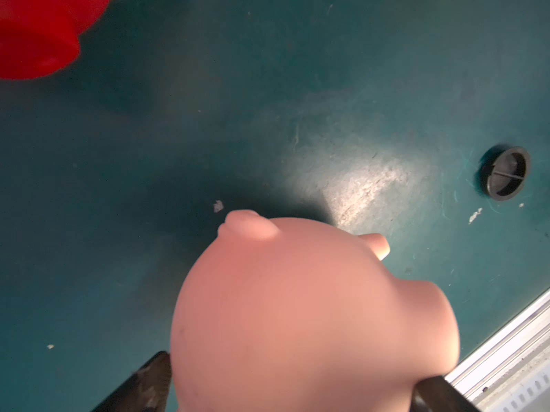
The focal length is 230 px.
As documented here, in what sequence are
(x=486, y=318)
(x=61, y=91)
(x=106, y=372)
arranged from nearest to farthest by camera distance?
(x=61, y=91) < (x=106, y=372) < (x=486, y=318)

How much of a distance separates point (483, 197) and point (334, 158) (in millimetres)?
122

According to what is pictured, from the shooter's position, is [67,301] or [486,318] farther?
[486,318]

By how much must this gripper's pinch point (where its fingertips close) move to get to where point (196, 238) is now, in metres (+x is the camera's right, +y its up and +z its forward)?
(-0.050, 0.034, 0.047)

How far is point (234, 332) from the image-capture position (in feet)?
0.242

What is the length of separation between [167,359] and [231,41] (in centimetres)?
13.5

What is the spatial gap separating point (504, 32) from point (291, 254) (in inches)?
7.09

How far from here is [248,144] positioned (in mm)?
130

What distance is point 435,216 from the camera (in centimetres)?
16.3

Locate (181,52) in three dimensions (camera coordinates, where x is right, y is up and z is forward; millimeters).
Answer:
(-45, 69, 115)

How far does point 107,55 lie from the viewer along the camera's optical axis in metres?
0.111

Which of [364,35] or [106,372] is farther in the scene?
[106,372]

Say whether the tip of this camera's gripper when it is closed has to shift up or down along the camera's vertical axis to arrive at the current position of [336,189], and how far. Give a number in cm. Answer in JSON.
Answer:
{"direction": "up", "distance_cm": 6.3}

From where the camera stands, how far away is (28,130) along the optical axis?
11.4 centimetres

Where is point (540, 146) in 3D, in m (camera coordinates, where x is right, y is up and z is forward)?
(0.192, 0.041, 0.160)

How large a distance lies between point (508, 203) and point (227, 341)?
0.724 ft

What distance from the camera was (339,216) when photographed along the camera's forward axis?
5.93 inches

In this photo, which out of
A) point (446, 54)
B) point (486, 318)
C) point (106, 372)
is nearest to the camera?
point (446, 54)

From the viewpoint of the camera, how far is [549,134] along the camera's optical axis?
6.24 inches

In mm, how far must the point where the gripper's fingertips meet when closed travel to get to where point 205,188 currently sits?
85

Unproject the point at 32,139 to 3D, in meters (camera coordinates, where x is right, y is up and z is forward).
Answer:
(-0.115, 0.030, 0.115)

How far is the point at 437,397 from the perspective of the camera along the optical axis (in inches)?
2.53

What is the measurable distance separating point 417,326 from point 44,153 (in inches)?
6.92

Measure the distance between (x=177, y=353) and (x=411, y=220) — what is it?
0.521 feet

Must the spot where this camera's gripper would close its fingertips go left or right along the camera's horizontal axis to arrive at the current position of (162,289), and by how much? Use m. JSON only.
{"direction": "left", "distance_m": 0.074}

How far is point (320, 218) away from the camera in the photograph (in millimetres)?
149
